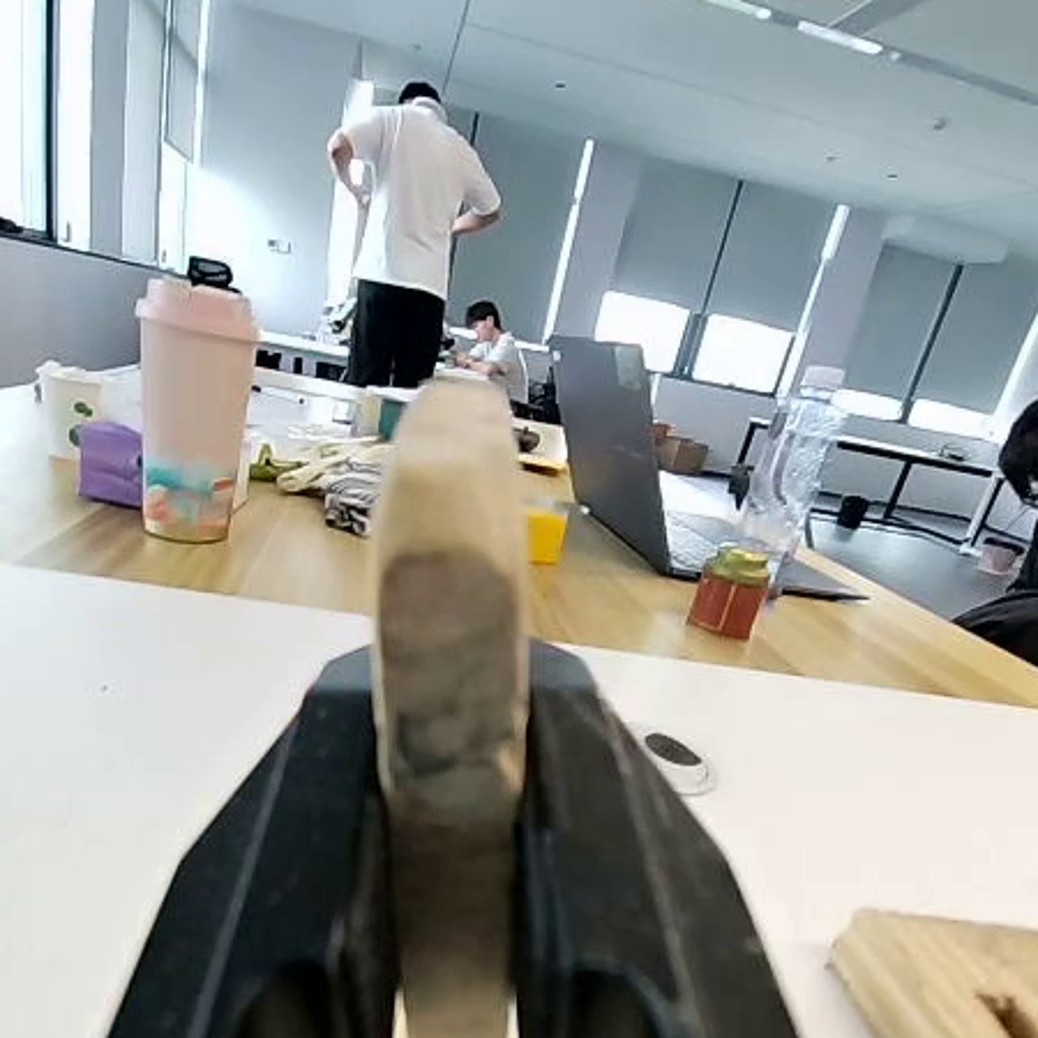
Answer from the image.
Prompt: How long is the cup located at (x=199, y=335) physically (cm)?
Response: Roughly 17.9 cm.

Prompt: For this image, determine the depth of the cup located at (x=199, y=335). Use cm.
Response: Roughly 50.0 cm.

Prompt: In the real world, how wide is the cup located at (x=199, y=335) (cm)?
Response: Roughly 7.2 cm.

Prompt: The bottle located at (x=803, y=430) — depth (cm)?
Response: Roughly 62.6 cm.

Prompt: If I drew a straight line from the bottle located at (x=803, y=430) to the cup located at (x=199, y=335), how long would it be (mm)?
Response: Roughly 515 mm.

